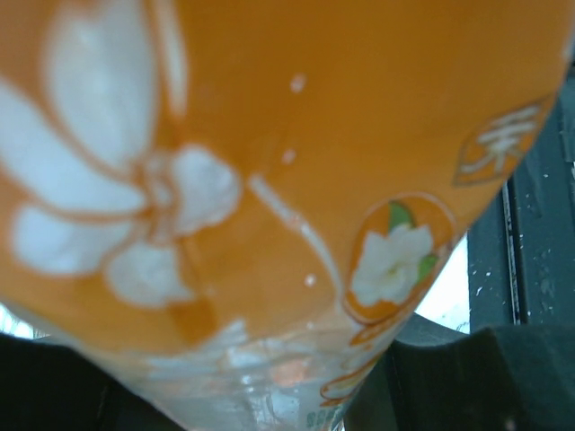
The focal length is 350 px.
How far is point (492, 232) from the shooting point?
271 mm

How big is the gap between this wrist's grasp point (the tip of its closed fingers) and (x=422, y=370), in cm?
11.9

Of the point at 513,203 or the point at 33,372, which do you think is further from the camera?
the point at 513,203

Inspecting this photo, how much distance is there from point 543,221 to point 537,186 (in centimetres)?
3.0

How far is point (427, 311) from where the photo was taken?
0.248 m

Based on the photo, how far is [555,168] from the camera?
0.915 feet

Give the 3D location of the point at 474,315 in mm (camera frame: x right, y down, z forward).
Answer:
(132, 68, 248)

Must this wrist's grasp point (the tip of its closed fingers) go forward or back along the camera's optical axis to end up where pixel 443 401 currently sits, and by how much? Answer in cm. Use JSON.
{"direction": "back", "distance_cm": 11.9}

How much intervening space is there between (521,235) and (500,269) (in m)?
0.031

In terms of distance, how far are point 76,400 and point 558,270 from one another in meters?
0.308

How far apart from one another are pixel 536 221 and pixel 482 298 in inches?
2.98

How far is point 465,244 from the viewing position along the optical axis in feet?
0.857

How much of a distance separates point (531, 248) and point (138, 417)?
300mm

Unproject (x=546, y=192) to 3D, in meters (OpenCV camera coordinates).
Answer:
(0.201, -0.021, 0.273)

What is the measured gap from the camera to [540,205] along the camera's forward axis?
0.270 m

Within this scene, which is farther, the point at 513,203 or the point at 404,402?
the point at 513,203

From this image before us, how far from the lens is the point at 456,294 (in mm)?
250

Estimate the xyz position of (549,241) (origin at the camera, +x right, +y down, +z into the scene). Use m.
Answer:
(0.194, 0.017, 0.260)

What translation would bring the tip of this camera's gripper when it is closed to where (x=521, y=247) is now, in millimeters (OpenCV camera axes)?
(180, 2, 112)

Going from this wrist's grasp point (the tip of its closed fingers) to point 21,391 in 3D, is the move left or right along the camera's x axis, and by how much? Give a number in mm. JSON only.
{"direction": "left", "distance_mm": 18}

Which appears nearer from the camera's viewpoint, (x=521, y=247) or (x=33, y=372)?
(x=33, y=372)

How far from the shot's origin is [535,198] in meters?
0.273

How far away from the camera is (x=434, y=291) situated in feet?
0.826

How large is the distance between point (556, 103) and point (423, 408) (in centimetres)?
36.0

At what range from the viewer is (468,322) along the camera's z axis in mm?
243
